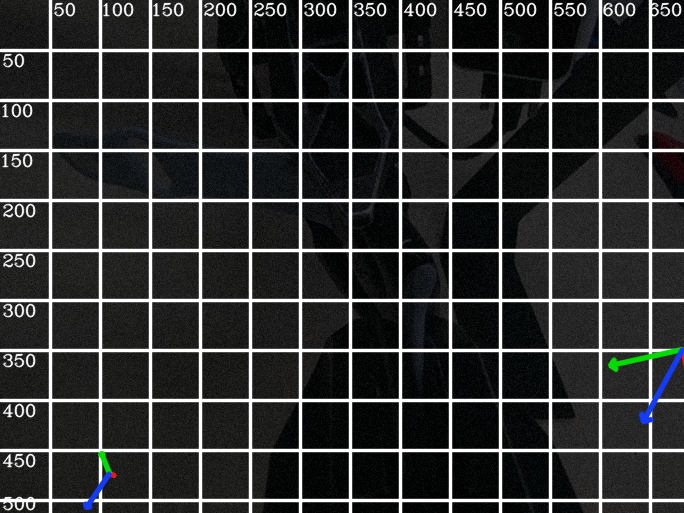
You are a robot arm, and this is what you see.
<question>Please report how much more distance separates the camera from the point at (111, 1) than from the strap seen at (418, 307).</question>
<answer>Along the depth axis, the point at (111, 1) lies beyond the strap seen at (418, 307) by 7.7 inches.</answer>
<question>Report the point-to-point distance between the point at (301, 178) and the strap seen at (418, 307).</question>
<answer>The estimated distance from the strap seen at (418, 307) to the point at (301, 178) is 1.5 inches.</answer>
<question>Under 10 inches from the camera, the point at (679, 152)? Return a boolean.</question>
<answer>False</answer>
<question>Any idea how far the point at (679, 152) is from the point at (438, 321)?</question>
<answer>The point at (438, 321) lies at a distance from the point at (679, 152) of about 20.5 inches.</answer>
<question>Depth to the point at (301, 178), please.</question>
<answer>Looking through the camera, the point at (301, 178) is about 4.2 inches away.</answer>
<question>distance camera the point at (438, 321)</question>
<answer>The point at (438, 321) sits 3.2 inches from the camera.</answer>
